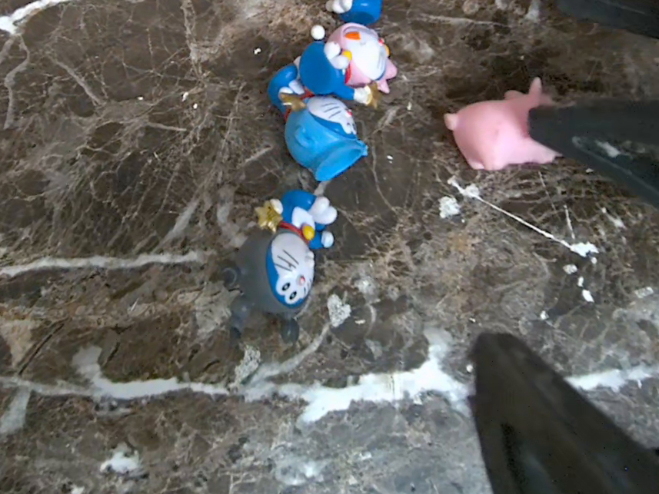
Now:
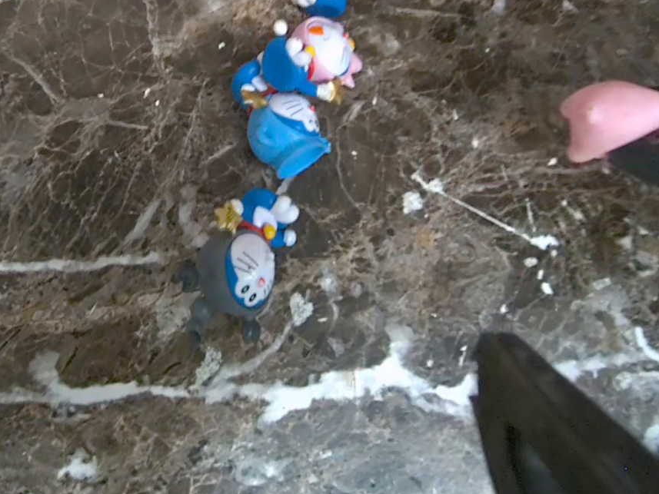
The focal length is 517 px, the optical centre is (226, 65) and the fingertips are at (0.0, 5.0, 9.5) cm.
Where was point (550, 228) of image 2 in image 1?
[590, 235]
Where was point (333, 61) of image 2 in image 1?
[369, 66]
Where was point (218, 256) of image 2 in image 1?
[258, 254]
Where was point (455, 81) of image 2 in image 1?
[490, 88]
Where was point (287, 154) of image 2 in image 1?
[324, 156]
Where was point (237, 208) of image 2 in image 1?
[277, 208]
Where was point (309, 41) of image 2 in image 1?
[346, 45]
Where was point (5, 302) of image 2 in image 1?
[49, 296]
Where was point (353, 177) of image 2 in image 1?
[389, 181]
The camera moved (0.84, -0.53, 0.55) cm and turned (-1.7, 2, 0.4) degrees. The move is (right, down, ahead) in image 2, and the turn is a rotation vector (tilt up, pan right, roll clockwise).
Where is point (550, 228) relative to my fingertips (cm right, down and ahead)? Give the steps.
Match in image 1: (590, 235)
Lens distortion: small
Corrected for the turn = (590, 235) rotated by (1.7, -2, -0.4) degrees = (562, 212)
Parallax in y = 212 - 228 = -16 px
Pixels from centre = 212 - 65 = 147 px
Depth = (focal length * move down - pixels from centre * move ahead) / parallax = (517 * (-0.53) - 147 * 0.55) / (-16) = (-274.01 - 80.85) / (-16) = -354.86 / (-16) = 22.2 cm
Right of the camera ~ 14.0 cm
Down from the camera ~ 6.6 cm
Offset = (right, down, depth) - fingertips = (14.0, 6.6, 22.2) - (0.0, 5.0, 9.5) = (14.0, 1.6, 12.7) cm
Between the fingers? no
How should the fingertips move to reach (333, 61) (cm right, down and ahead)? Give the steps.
Match in image 1: (369, 66)
Lens distortion: small
Corrected for the turn = (369, 66) rotated by (1.7, -2, -0.4) degrees = (350, 50)
Parallax in x = 350 - 333 = 17 px
Pixels from centre = 350 - 226 = 124 px
Depth = (focal length * move right - pixels from centre * move ahead) / parallax = (517 * 0.84 - 124 * 0.55) / 17 = (434.28 - 68.2) / 17 = 366.08 / 17 = 21.5 cm
Right of the camera = (x - centre x) * depth / focal length = (333 - 226) * 21.5 / 517 = 4.4 cm
Down from the camera = (y - centre y) * depth / focal length = (61 - 65) * 21.5 / 517 = -0.2 cm
Offset = (right, down, depth) - fingertips = (4.4, -0.2, 21.5) - (0.0, 5.0, 9.5) = (4.4, -5.2, 12.0) cm
Between the fingers? no
